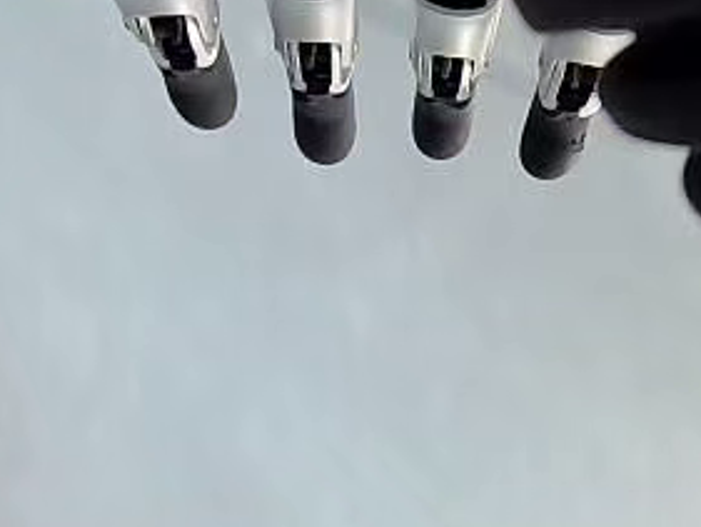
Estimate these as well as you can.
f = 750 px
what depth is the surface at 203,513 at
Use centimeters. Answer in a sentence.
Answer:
The range from the camera to the surface at 203,513 is 54.3 cm.
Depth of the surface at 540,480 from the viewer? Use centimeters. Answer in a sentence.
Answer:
In camera coordinates, the surface at 540,480 has a depth of 69.1 cm.
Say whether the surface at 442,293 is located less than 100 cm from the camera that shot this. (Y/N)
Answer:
Y.
